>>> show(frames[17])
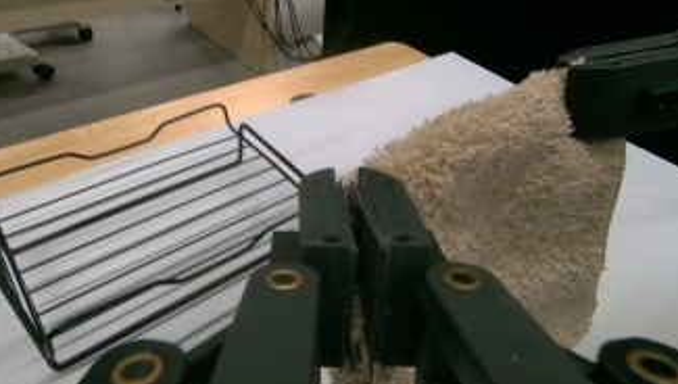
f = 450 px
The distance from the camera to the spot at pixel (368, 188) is ninety-eight millimetres.
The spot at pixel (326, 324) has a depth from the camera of eighty-three millimetres.
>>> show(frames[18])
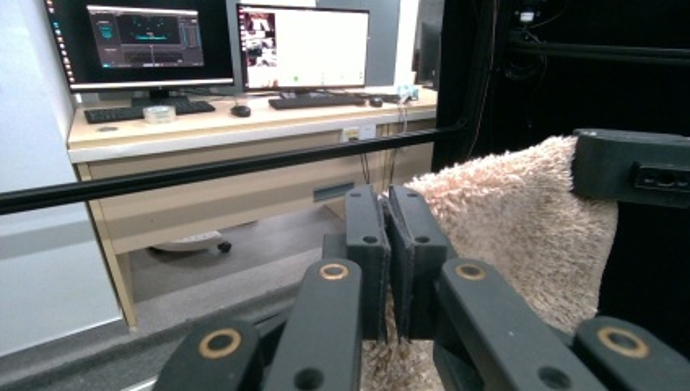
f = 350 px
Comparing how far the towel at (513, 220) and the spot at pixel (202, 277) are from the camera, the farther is the spot at pixel (202, 277).
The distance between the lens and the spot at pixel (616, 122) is one thousand one hundred thirty-eight millimetres.
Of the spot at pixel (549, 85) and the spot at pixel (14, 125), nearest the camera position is the spot at pixel (14, 125).
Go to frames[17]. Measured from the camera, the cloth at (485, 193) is one hundred forty millimetres away.
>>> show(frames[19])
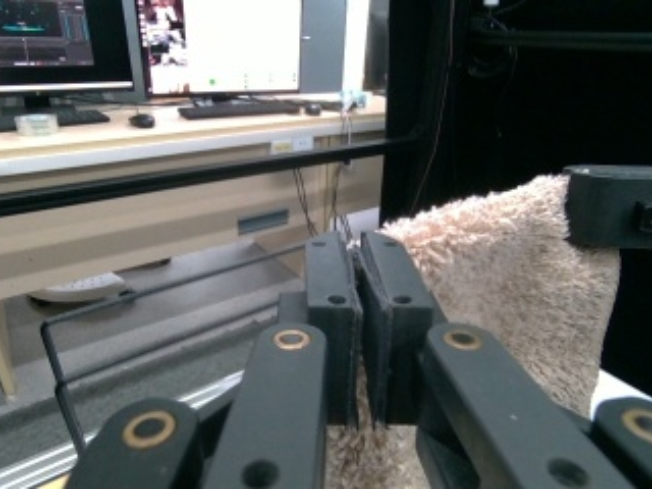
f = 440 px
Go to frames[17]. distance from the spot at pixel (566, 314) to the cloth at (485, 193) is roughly sixty-eight millimetres
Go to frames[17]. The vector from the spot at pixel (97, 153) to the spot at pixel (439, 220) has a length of three hundred ninety-six millimetres.
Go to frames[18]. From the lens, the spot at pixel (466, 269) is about seventy-one millimetres away.
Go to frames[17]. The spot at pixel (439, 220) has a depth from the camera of one hundred thirty-two millimetres.
